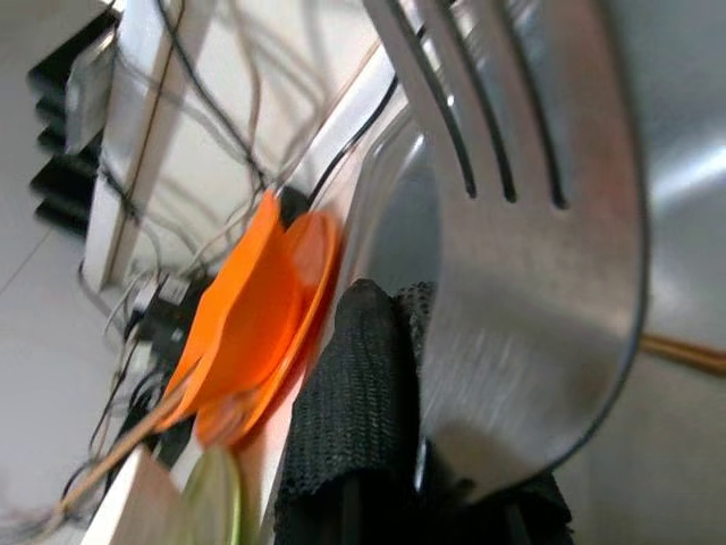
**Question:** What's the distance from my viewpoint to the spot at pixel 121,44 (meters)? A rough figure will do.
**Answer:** 0.41 m from the camera.

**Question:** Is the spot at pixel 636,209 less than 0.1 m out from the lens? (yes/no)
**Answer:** yes

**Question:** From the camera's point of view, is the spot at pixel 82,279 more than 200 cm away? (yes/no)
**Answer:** no

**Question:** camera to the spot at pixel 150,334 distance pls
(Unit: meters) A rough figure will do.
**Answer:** 0.68 m.

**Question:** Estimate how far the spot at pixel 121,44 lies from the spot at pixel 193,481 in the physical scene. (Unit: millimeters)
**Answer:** Best guess: 382 mm.

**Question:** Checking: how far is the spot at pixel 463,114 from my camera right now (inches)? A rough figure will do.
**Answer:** 3 in.

